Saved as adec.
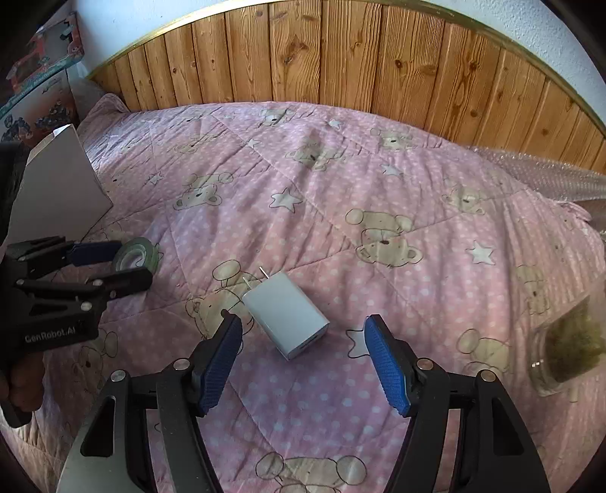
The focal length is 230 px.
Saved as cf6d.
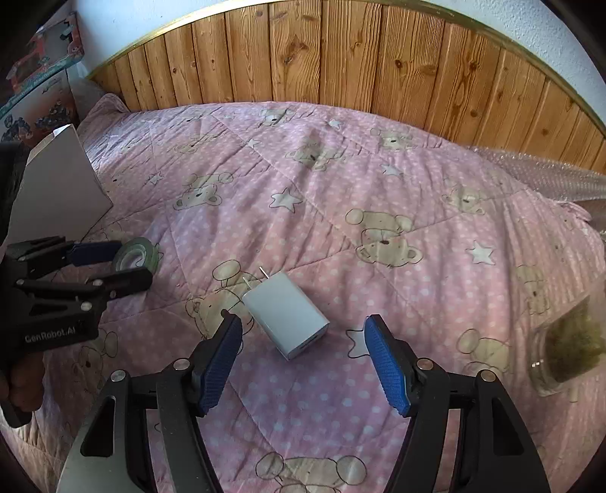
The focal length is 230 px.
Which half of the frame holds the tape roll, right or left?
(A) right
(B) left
B
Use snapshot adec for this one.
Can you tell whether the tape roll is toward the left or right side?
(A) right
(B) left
B
